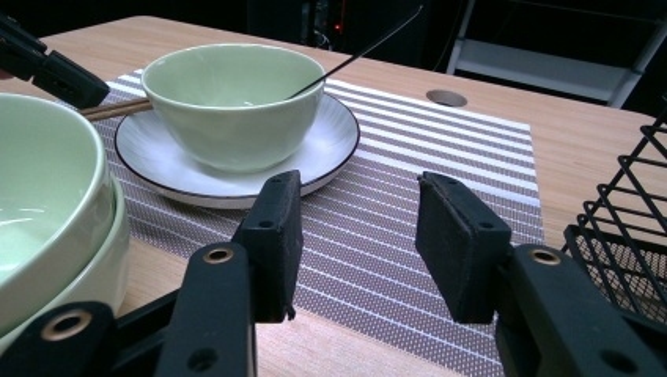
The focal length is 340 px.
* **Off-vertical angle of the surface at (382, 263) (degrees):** 89
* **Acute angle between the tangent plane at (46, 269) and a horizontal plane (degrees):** 83
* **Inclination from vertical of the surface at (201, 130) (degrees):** 15
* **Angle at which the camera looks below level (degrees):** 39
